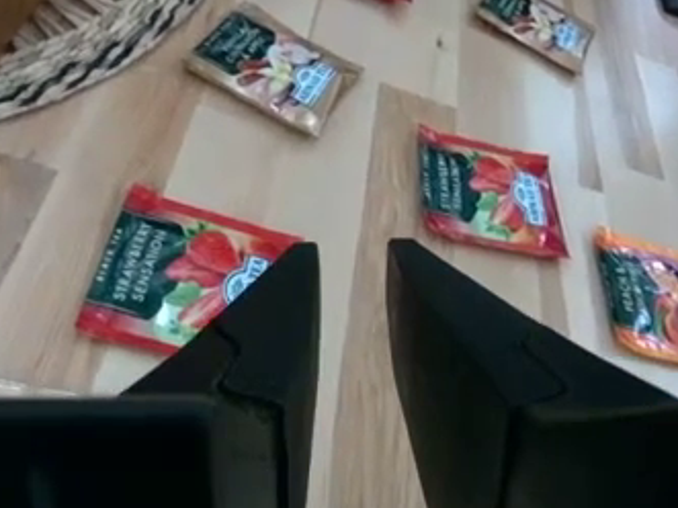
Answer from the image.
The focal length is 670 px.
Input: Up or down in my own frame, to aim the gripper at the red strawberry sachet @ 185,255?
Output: Down.
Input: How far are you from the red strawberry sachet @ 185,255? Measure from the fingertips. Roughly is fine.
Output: Roughly 17 centimetres.
